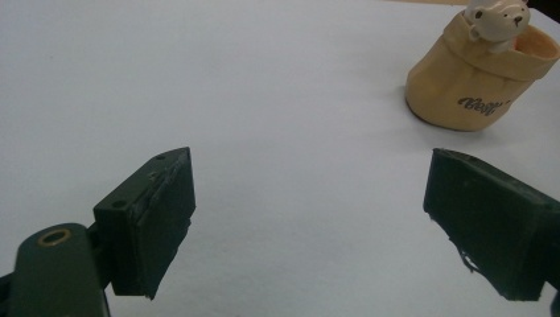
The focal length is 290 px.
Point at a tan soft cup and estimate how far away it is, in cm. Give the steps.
Position in the image: (468, 82)
Edge pixels: (439, 40), (513, 101)
Size in the image = √((513 - 439)² + (101 - 40)²) = 96 px
Physical size ≈ 7.5 cm
Distance = focal length × physical size / size in the image = 290 × 7.5 / 96 = 22.7 cm
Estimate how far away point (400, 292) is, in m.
0.157
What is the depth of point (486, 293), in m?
0.166
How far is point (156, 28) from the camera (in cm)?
27.5
